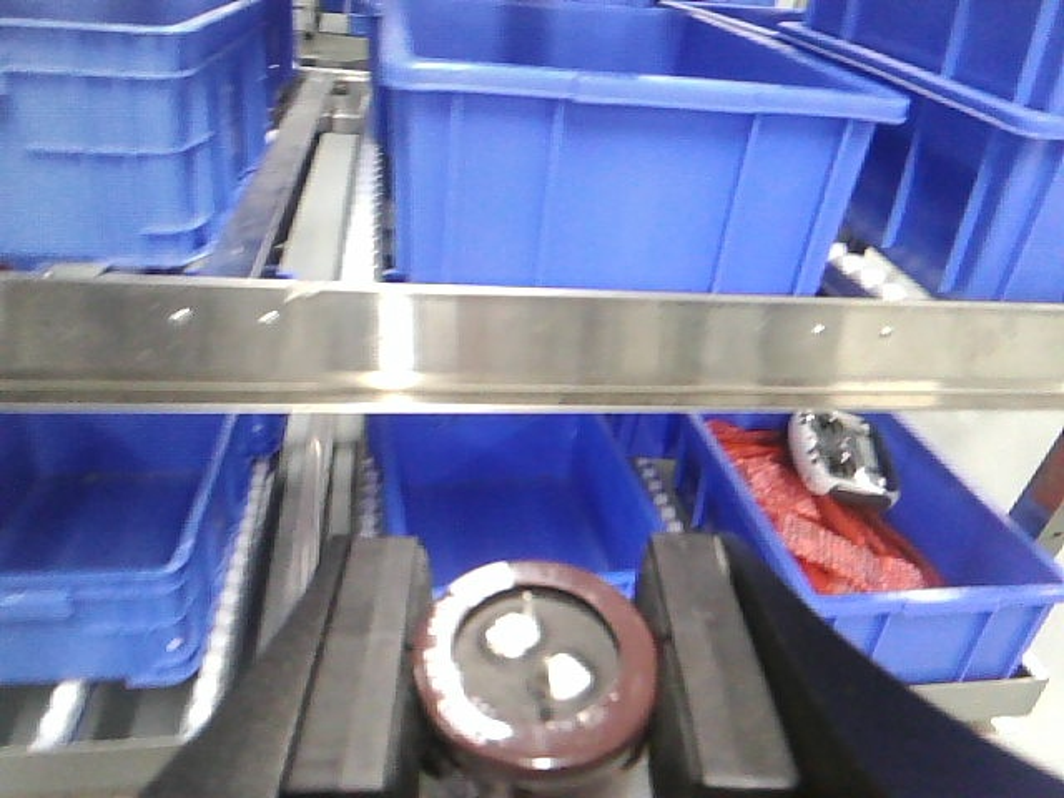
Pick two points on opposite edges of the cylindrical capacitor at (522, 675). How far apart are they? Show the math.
True size ≈ 2.5 cm
Opposite edges: (416, 675), (657, 675)
Apparent size = 657 − 416 = 241 px
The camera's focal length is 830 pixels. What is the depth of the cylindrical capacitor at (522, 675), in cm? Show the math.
Depth = focal length × true size / apparent size = 830 × 2.5 / 241 = 8.6 cm
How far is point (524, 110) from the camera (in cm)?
55.4
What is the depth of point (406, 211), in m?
0.589
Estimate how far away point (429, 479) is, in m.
1.201
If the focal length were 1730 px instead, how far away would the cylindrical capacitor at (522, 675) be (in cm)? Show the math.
Depth = focal length × true size / apparent size = 1730 × 2.5 / 241 = 17.9 cm
